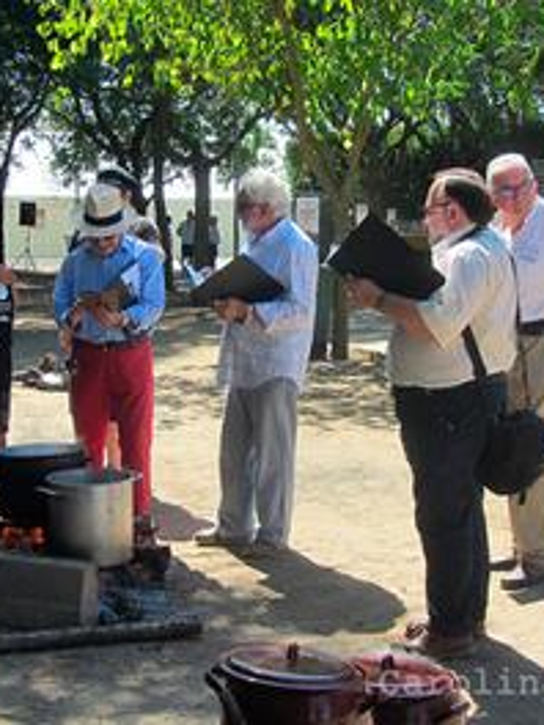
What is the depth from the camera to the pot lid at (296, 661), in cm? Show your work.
Opposite edges: (216, 664), (357, 673)
True size parallel to the image plane ≈ 35.3 cm
Size in the image = sqrt((357 - 216)^2 + (673 - 664)^2) = 141 px
Focal length ≈ 1410 px
Depth = focal length * true size / size in the image = 1410 * 35.3 / 141 = 353.0 cm
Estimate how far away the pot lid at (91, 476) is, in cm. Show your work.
Opposite edges: (46, 477), (133, 473)
True size parallel to the image plane ≈ 35.6 cm
Size in the image = sqrt((133 - 46)^2 + (477 - 473)^2) = 87 px
Depth = focal length * true size / size in the image = 1410 * 35.6 / 87 = 577.0 cm
